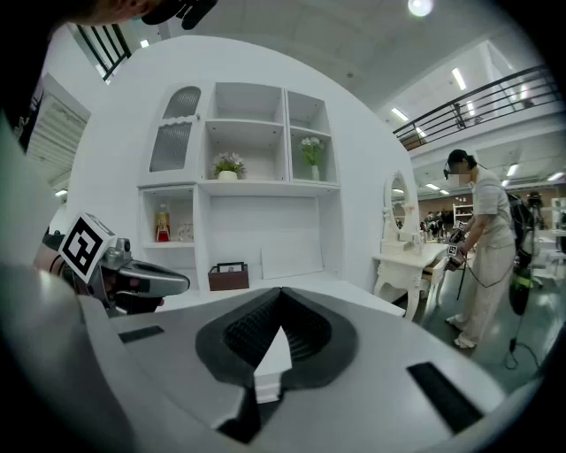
(1) Hey, which is nearer the camera, the surface at <298, 215> or the surface at <389, 171>?
Solution: The surface at <298, 215>
(2) What distance separates the surface at <405, 271> from the camera? Measure in millimetres.
Solution: Around 788 millimetres
(3) From the camera, how far is the surface at <255, 143>? Measure in millimetres.
Solution: Around 736 millimetres
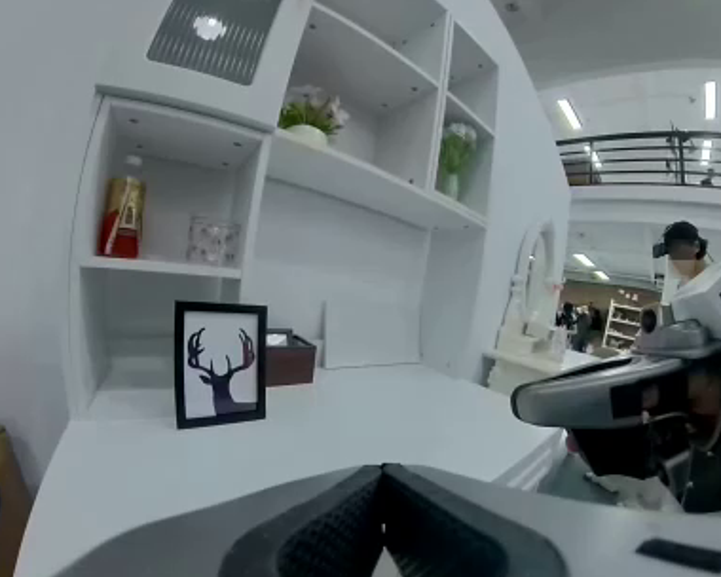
(4) Hey, which is nearer the camera, the surface at <526, 213> or the surface at <247, 317>?
Solution: The surface at <247, 317>
(5) What distance separates the surface at <141, 441> from the camera? Measure in millimetres.
Solution: Around 325 millimetres
(6) From the camera, how far is the surface at <186, 114>? Measure in millimetres.
Solution: Around 392 millimetres
